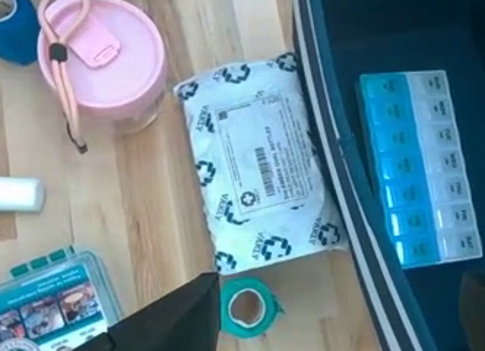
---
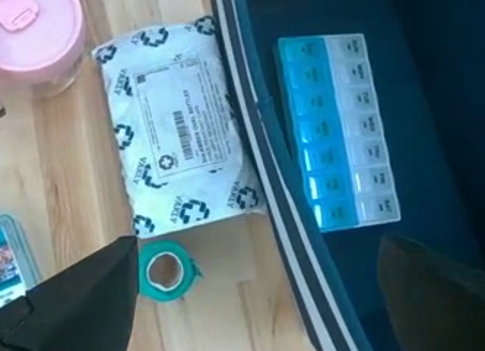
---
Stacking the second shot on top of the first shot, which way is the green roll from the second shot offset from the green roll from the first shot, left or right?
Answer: left
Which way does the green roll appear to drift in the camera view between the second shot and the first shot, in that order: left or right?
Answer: right
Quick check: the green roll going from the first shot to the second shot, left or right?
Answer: left
